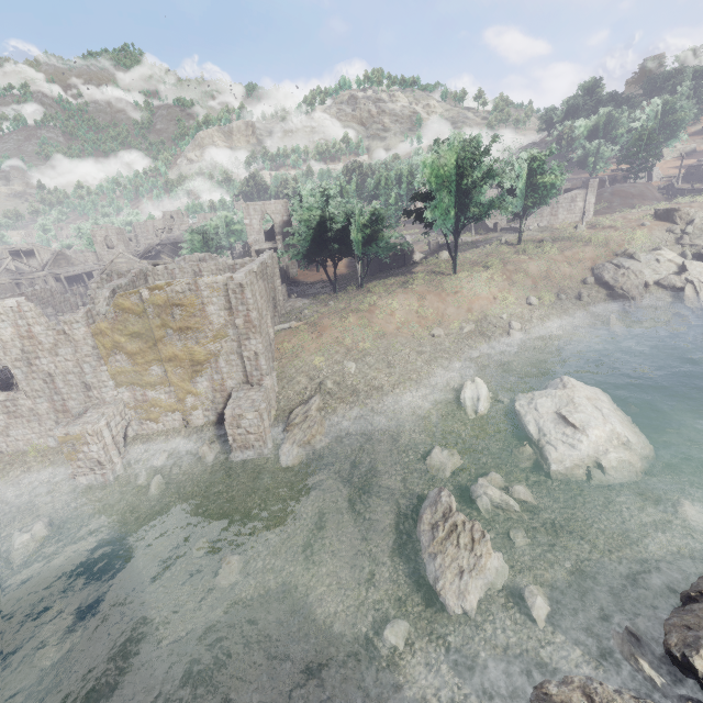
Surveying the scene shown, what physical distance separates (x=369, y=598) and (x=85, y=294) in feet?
244

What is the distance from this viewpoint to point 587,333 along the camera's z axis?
29.4m

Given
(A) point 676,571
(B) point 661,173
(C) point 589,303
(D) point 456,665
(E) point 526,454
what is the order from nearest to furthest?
(D) point 456,665 < (A) point 676,571 < (E) point 526,454 < (C) point 589,303 < (B) point 661,173

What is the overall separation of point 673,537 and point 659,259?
31.0 m

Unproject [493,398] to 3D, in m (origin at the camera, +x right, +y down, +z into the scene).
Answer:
(9.31, 3.06, 23.02)

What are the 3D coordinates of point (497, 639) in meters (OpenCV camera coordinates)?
(4.65, 9.20, 11.22)

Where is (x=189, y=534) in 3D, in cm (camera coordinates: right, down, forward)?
(-792, 894, 1719)

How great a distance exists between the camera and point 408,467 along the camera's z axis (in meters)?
18.6

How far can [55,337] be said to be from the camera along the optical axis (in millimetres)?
20906

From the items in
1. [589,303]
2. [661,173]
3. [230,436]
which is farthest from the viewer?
[661,173]

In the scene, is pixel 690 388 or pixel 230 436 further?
pixel 690 388

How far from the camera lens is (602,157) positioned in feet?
220

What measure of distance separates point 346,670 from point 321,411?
13.6 m

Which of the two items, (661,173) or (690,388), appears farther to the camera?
(661,173)

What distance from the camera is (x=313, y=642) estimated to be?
39.7 feet

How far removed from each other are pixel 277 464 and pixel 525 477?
1306 cm

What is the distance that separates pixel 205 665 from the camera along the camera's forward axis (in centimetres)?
1209

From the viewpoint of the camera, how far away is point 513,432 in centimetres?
2011

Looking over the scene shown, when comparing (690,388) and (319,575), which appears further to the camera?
(690,388)

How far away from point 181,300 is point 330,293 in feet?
67.8

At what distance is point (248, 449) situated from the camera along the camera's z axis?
20.8 metres

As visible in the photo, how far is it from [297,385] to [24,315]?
16443 mm

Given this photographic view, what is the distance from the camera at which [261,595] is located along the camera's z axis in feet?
45.7
